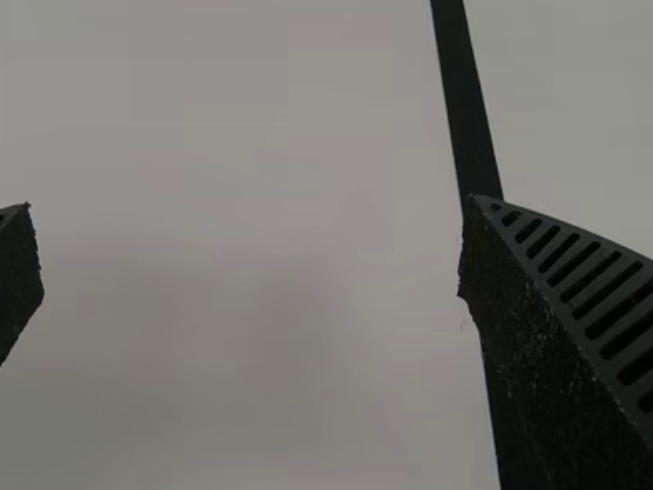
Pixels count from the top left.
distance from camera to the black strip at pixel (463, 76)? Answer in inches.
17.4 inches
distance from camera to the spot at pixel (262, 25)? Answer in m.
0.467 metres
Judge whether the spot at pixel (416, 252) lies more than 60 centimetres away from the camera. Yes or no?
no
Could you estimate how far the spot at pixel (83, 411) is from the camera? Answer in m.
0.289 metres
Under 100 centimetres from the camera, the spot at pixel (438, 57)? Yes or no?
yes
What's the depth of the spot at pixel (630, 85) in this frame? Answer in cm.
44.6 centimetres
